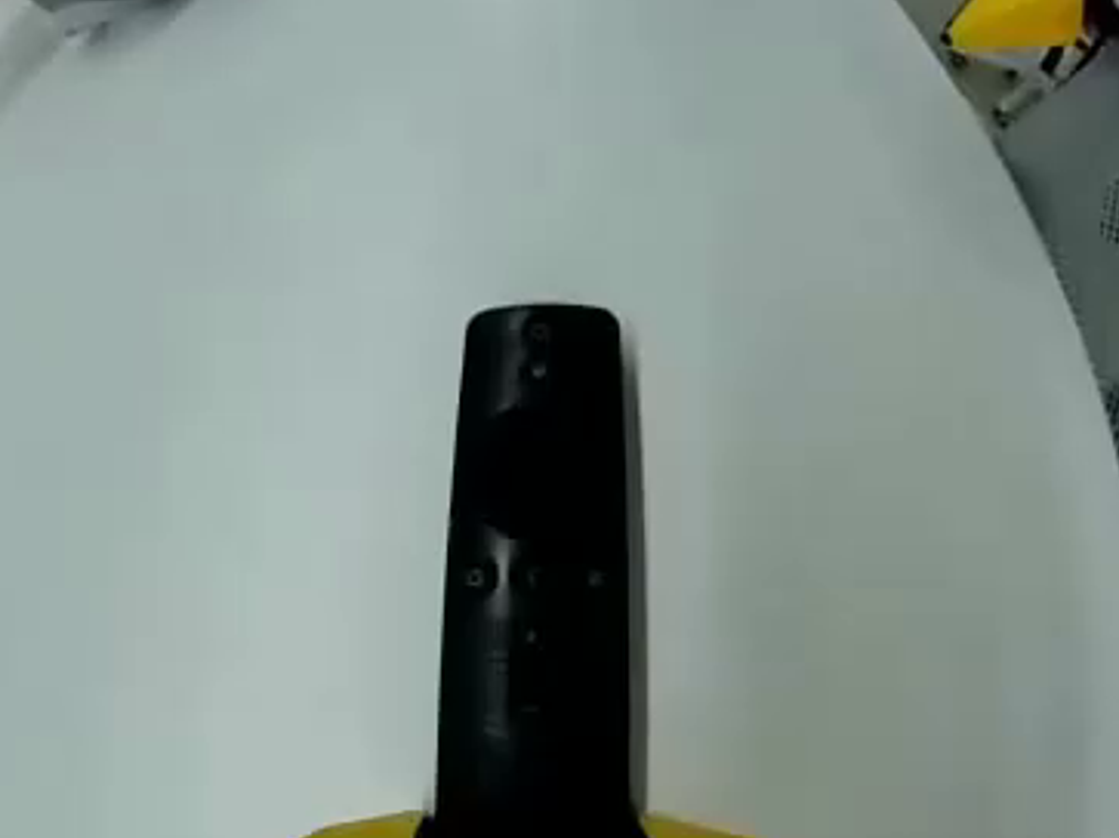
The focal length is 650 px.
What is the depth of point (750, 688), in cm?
13.6
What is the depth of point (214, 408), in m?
0.166
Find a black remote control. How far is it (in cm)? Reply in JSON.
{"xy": [531, 833], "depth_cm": 10.5}
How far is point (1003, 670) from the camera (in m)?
0.132
